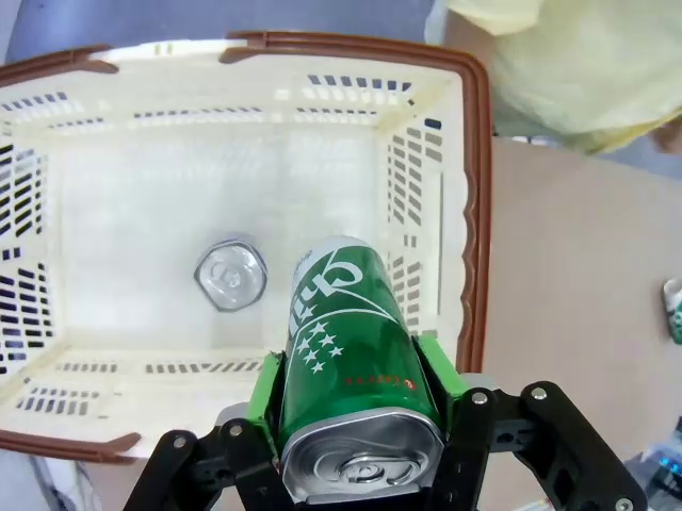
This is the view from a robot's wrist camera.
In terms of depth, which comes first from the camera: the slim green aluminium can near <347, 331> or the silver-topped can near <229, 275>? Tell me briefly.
The slim green aluminium can is closer to the camera.

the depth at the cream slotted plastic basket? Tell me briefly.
22.1 centimeters or so.

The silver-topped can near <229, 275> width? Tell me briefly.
The silver-topped can near <229, 275>: about 7.0 centimeters.

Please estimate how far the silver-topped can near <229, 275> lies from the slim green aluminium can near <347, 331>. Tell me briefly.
Just about 28.0 centimeters.

